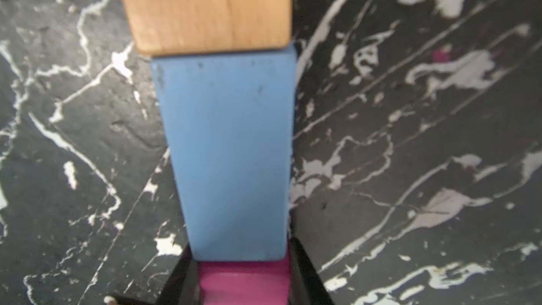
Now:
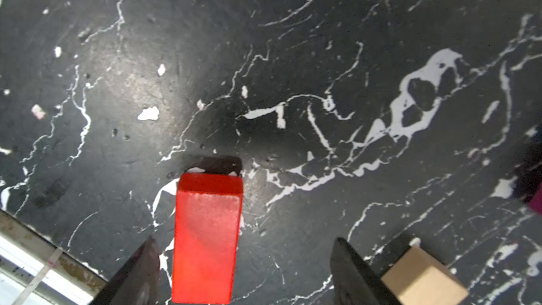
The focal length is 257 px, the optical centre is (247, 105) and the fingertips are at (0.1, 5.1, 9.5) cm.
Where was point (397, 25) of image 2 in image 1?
out of view
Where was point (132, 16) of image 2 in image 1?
out of view
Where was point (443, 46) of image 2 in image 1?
out of view
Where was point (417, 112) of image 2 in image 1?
out of view
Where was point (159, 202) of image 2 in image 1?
out of view
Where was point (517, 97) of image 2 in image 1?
[92, 153]
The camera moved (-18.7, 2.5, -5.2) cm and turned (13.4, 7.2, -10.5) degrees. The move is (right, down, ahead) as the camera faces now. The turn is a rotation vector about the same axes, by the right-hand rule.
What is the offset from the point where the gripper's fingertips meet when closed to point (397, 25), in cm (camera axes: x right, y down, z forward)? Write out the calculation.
In image 1: out of view, so can't triangulate
Depth by eye ≈ 11.0 cm
Right of the camera ≈ 6.5 cm
Down from the camera ≈ -3.2 cm
From the fingertips = (right, down, depth) - fingertips = (6.5, -3.2, 11.0) - (0.1, 5.1, 9.5) = (6.4, -8.3, 1.5) cm
If I closed now, would that point be between the fingertips? no
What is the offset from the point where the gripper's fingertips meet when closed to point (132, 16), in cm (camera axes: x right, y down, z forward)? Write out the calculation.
In image 1: out of view, so can't triangulate
Depth by eye ≈ 10.6 cm
Right of the camera ≈ -4.7 cm
Down from the camera ≈ -3.4 cm
From the fingertips = (right, down, depth) - fingertips = (-4.7, -3.4, 10.6) - (0.1, 5.1, 9.5) = (-4.8, -8.5, 1.1) cm
If I closed now, would that point be between the fingertips? no
